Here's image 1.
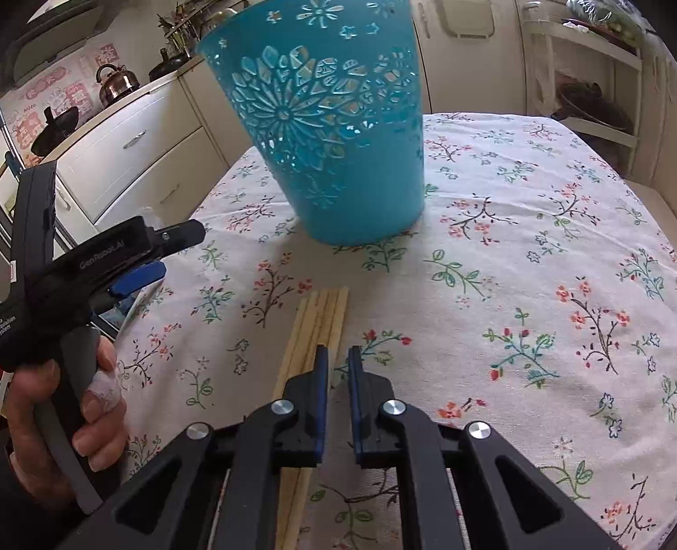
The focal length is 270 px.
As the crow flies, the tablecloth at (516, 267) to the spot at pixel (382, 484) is 13.6 cm.
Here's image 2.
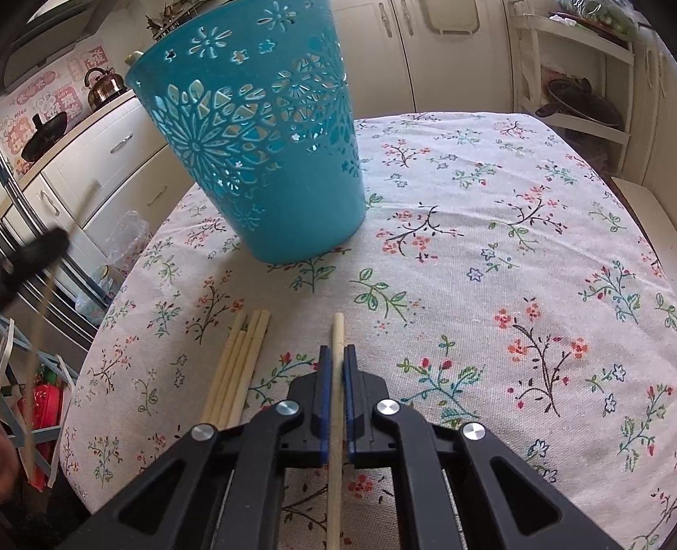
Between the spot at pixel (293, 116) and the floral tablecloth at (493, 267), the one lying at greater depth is the floral tablecloth at (493, 267).
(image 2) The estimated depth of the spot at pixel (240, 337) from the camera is 15.0 cm.
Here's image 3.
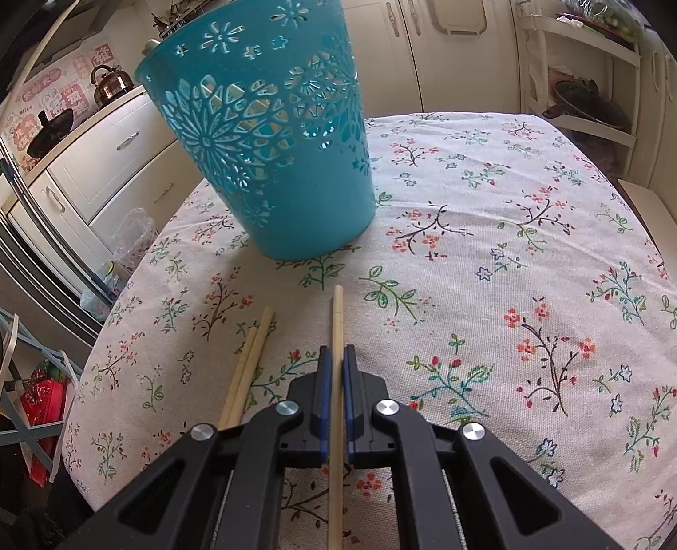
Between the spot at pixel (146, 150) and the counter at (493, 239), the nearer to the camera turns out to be the counter at (493, 239).
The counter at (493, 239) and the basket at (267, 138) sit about 14.1 cm from each other.
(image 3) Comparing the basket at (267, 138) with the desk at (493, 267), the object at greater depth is the desk.
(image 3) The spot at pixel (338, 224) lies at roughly 17.0 cm from the camera.
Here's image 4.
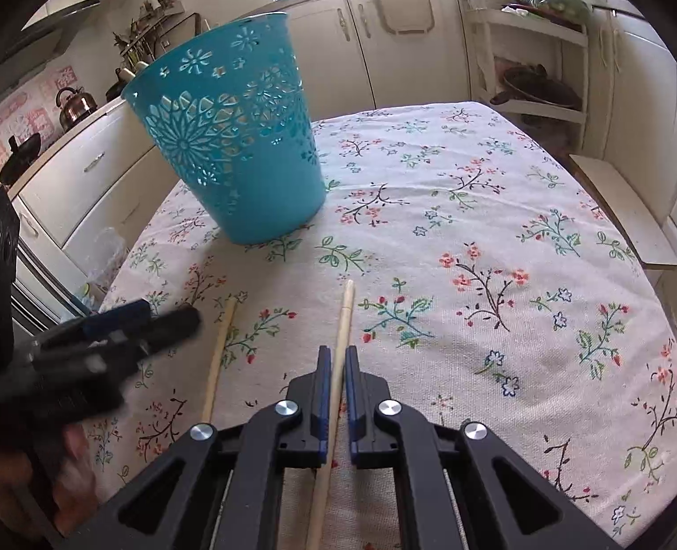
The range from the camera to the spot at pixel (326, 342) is 13.9 cm.
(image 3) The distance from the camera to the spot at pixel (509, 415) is 8.6 cm.
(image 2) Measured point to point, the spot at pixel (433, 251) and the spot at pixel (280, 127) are 11.1 cm apart.
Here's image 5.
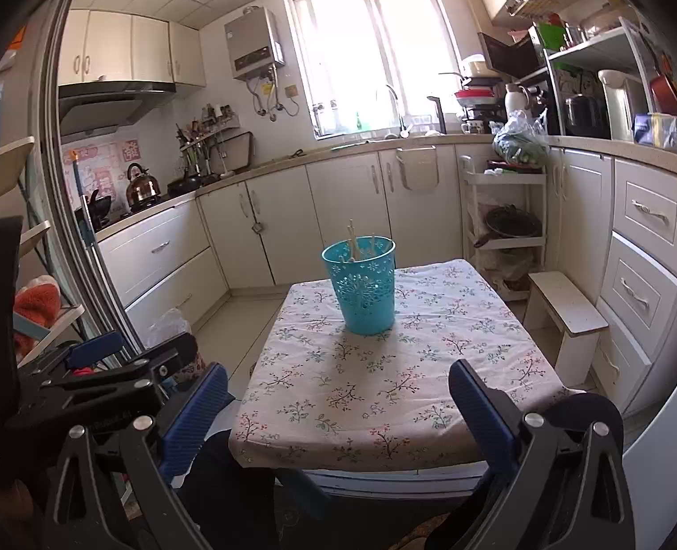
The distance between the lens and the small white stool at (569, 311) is 62.4 cm.
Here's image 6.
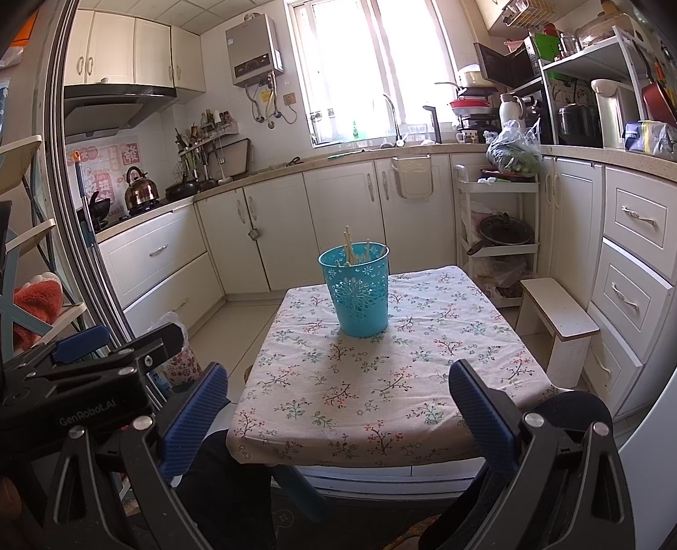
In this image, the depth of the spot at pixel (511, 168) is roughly 86.2 cm.
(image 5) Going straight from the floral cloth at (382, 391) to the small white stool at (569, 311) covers 71.0 cm.
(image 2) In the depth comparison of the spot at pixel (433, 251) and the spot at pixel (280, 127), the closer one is the spot at pixel (280, 127).
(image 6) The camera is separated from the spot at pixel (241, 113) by 170.6 cm.
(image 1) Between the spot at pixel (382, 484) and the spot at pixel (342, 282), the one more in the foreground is the spot at pixel (382, 484).
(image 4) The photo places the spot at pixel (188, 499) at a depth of 3.8 cm.
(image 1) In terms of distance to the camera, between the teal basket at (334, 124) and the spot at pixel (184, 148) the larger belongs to the spot at pixel (184, 148).
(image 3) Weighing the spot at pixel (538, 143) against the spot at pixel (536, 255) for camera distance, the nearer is the spot at pixel (536, 255).
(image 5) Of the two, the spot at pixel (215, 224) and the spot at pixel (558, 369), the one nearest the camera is the spot at pixel (558, 369).
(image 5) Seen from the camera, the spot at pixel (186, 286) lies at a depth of 138.1 cm.
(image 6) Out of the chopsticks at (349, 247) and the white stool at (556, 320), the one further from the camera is the white stool.
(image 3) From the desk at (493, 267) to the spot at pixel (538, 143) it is 20.2 cm.
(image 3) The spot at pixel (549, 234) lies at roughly 13.9 cm from the camera.
